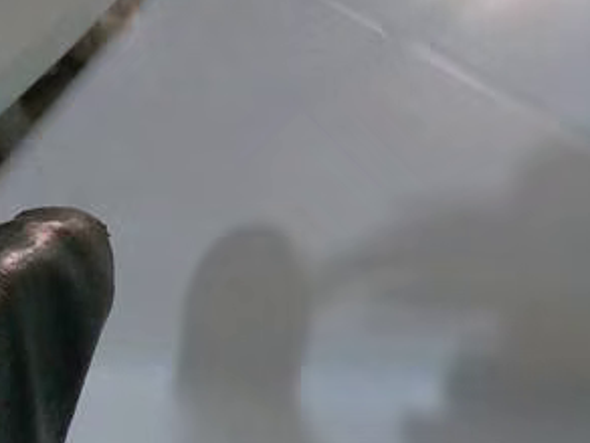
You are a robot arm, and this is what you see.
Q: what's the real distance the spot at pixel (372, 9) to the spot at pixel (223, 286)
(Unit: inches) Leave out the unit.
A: 5.0
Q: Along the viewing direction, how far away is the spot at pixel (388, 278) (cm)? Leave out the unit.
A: 15.5
